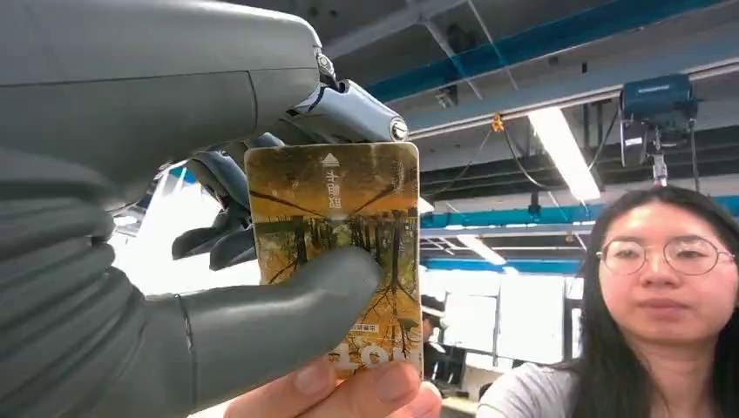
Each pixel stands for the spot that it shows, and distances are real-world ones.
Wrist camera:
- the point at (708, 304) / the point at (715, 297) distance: 1.1 centimeters
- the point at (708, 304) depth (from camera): 41.4 centimeters
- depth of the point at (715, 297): 41.3 centimeters
